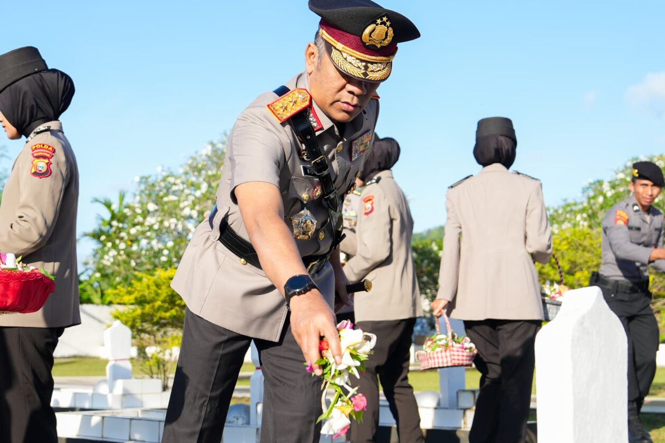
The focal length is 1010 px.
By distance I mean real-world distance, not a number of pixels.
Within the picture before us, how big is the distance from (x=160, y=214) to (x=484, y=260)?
32.8 meters

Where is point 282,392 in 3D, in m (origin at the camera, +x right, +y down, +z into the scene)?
(-0.19, 0.65, 3.85)

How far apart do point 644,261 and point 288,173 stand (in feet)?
19.7

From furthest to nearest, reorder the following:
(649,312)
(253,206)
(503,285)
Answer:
1. (649,312)
2. (503,285)
3. (253,206)

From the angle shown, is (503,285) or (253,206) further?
(503,285)

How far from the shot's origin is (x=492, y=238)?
7.06 meters

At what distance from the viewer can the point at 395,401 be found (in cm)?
735

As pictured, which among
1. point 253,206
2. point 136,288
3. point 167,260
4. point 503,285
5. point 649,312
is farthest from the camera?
point 167,260

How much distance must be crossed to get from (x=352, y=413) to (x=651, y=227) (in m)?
6.64

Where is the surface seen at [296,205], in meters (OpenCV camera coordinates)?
(-0.14, -0.06, 3.84)

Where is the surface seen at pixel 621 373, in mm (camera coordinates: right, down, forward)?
(721, 386, 2636)

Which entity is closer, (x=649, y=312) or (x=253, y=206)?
(x=253, y=206)

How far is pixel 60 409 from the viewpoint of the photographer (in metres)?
10.3

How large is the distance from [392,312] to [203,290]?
3.53 metres

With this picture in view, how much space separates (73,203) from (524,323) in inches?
128

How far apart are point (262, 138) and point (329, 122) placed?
1.05ft

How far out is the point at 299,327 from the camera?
2.87 meters

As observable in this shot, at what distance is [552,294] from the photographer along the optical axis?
807cm

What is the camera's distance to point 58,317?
15.6 feet

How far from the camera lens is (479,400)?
6.85 metres

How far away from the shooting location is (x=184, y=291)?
399 cm

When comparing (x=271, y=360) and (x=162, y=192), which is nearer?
(x=271, y=360)

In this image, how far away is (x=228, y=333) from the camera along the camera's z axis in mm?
3844
